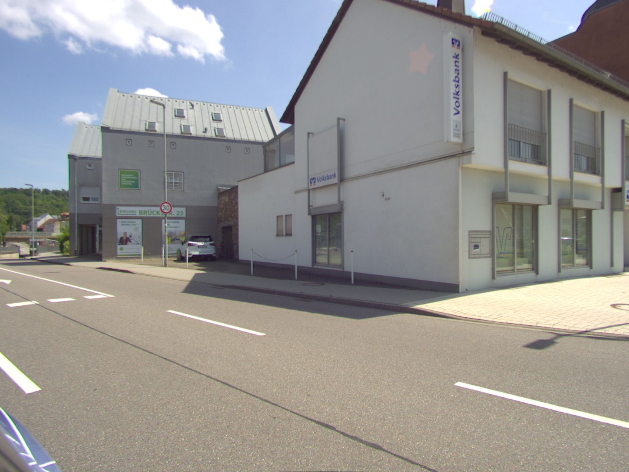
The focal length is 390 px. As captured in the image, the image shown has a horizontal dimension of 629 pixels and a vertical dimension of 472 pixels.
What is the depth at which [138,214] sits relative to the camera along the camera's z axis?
26784 mm

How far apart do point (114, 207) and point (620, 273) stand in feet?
90.2

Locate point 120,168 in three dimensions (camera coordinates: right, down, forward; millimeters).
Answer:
(-12848, -4385, 26443)

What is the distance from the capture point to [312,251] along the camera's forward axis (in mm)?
15405

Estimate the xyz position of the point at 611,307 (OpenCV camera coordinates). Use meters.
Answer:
(6.00, 1.40, 7.75)

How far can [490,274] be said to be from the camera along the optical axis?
996 centimetres

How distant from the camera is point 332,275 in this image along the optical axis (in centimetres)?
1423

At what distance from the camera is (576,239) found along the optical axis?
13.6 metres

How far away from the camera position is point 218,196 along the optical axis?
2811cm

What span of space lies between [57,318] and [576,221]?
1442 centimetres

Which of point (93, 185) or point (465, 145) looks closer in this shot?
point (465, 145)

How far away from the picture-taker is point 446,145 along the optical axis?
9.80 metres

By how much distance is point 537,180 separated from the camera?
36.8ft

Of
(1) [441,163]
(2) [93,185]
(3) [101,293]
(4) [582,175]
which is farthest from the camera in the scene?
(2) [93,185]

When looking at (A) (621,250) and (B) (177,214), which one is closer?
(A) (621,250)

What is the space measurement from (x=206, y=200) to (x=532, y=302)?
78.3 feet

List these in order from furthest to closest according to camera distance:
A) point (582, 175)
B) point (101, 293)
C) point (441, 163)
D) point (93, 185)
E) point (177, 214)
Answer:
1. point (93, 185)
2. point (177, 214)
3. point (582, 175)
4. point (101, 293)
5. point (441, 163)

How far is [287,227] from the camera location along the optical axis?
1758 cm

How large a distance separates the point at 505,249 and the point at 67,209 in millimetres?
35605

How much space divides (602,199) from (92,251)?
4443cm

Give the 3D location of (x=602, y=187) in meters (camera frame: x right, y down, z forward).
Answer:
(10.17, -1.67, 13.53)

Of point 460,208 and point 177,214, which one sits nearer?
point 460,208

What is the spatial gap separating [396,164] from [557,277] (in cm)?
600
